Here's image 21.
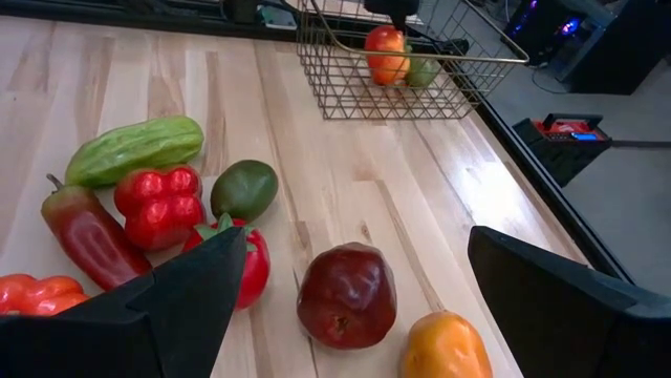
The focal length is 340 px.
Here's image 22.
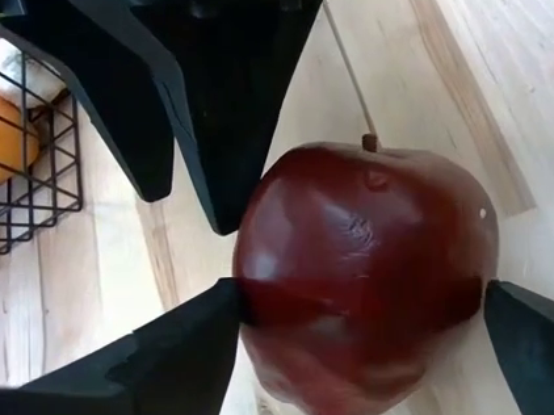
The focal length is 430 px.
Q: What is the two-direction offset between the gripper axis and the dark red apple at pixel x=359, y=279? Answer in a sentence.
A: The end effector points straight at the dark red apple at pixel x=359, y=279 after shifting 0.1 inches left and 0.5 inches up.
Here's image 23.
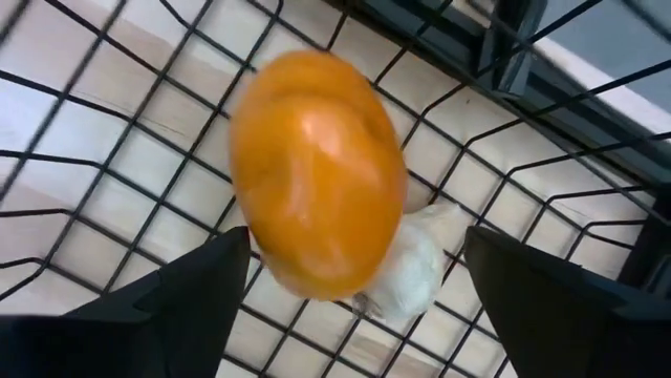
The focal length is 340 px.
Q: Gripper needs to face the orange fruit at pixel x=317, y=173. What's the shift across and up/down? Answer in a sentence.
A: In its own frame, the gripper should go toward the orange fruit at pixel x=317, y=173 by 0.6 inches left and 1.0 inches up.
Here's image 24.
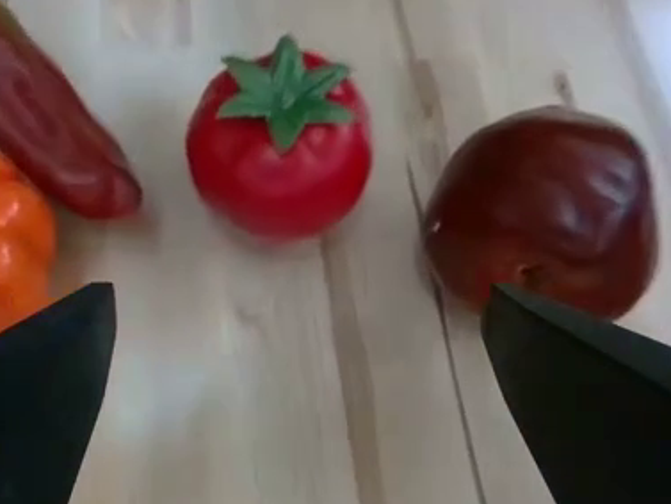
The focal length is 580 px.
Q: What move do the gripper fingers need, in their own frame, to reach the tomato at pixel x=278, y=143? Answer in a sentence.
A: Relative to the jaws and in their own frame, the tomato at pixel x=278, y=143 is 0.2 inches left, 0.5 inches up and 3.2 inches forward.
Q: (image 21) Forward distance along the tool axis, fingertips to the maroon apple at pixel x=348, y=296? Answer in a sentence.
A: In the gripper's forward direction, the gap from the tips to the maroon apple at pixel x=348, y=296 measures 3.8 inches.
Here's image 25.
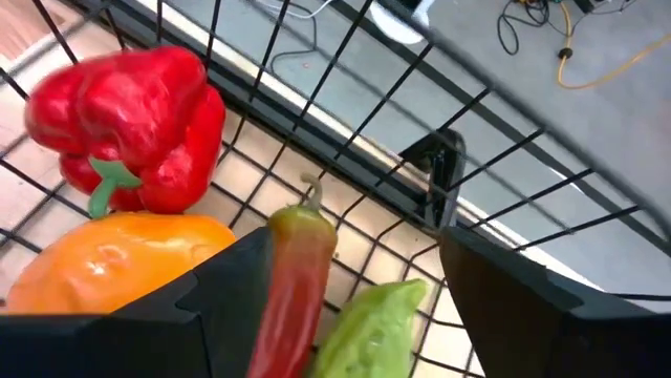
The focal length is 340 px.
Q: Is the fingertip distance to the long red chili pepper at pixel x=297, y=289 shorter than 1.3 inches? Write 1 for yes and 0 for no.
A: 0
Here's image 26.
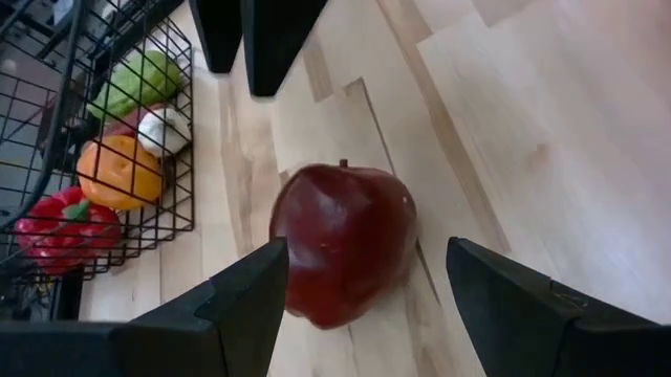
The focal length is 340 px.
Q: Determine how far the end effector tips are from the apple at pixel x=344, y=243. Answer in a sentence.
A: Measured at the fingertips, my distance to the apple at pixel x=344, y=243 is 1.4 inches.
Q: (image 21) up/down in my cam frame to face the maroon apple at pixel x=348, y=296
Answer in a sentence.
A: Pointing the TCP at the maroon apple at pixel x=348, y=296 means moving it in the image down.
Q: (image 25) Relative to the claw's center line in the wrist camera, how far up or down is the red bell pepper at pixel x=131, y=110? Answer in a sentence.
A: On the wrist cam picture, the red bell pepper at pixel x=131, y=110 is away from where the fingers aim, vertically, by 1.5 inches up.
